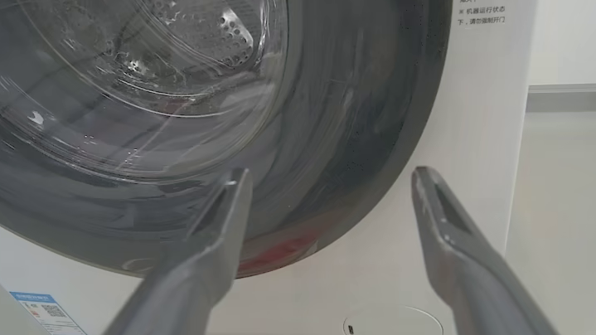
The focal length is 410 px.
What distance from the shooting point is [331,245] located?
39.4 centimetres

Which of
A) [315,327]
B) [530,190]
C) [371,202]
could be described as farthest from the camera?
[530,190]

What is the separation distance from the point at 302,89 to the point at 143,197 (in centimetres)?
18.3

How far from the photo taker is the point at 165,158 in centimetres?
37.9

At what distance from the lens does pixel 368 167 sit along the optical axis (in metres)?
0.307

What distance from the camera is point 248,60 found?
1.099 ft

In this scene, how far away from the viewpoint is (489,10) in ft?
0.830

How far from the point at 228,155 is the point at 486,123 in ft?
0.688

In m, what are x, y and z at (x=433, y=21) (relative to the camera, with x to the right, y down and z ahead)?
(0.082, -0.089, 0.239)

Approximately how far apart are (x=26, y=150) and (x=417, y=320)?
0.424 m

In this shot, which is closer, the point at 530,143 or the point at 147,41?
the point at 147,41

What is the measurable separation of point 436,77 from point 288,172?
137 millimetres

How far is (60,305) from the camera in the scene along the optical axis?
21.02 inches

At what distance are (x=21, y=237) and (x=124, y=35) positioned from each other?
0.761ft

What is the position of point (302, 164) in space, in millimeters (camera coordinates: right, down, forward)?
(4, -3, 325)

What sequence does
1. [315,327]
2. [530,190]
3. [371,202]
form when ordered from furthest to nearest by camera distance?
[530,190] → [315,327] → [371,202]

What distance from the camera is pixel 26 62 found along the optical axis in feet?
1.270

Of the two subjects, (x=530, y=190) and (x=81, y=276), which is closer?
(x=81, y=276)

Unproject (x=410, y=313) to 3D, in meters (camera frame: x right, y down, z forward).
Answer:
(0.124, 0.162, 0.439)

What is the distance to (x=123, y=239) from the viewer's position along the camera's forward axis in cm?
39.7

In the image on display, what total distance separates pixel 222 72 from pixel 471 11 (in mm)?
202

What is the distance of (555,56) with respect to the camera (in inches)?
33.36
